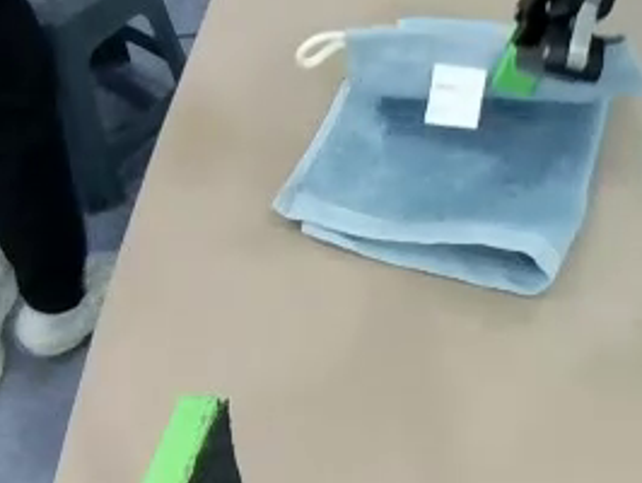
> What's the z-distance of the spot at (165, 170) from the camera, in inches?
It's roughly 22.3 inches from the lens.
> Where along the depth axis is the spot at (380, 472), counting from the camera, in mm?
439 millimetres or so.
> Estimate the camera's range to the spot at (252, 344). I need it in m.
Somewhere near 0.487 metres.
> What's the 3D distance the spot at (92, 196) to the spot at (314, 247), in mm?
It comes to 1219 millimetres.
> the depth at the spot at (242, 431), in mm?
Maybe 458 millimetres.
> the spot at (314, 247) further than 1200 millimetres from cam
nope
